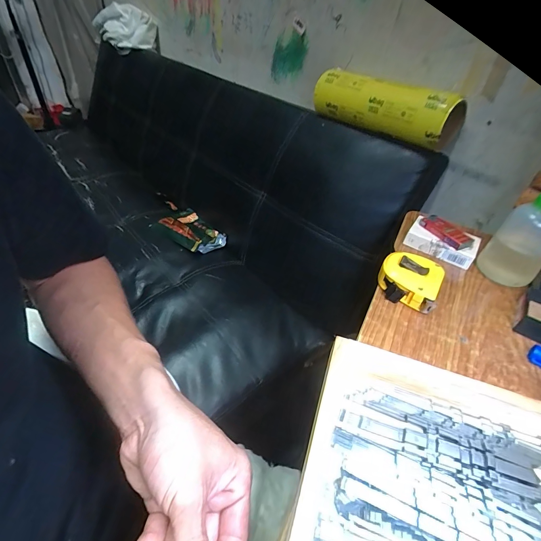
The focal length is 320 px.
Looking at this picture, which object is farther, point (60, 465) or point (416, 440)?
point (60, 465)

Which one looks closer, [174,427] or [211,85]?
[174,427]

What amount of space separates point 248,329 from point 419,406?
54.3 cm

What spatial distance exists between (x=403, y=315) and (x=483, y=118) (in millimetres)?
474

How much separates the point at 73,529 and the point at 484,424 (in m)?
0.37

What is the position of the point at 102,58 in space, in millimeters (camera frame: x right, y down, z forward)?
(-895, -1127, 1680)

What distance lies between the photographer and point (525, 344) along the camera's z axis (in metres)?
0.34

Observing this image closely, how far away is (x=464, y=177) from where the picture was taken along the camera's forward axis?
2.190 feet

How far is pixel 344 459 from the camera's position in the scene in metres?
0.23

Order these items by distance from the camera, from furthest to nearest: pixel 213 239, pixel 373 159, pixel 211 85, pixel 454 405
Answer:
pixel 211 85, pixel 213 239, pixel 373 159, pixel 454 405

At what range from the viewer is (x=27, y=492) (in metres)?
0.25

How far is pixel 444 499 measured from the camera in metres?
0.21

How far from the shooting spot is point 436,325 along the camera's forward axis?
348mm

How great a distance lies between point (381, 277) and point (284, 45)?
880 millimetres

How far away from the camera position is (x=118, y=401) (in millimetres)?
251

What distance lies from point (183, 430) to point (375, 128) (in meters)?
0.70

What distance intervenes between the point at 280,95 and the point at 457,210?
64.4cm

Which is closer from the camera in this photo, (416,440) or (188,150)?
(416,440)

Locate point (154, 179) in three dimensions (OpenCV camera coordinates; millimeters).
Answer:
(-517, -409, 1413)

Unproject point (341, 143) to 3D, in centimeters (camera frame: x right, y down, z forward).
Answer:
(18.1, -32.2, 80.3)

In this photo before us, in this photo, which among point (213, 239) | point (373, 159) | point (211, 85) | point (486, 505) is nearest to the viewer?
point (486, 505)

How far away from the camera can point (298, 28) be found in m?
0.89

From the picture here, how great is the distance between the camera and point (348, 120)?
0.76 m
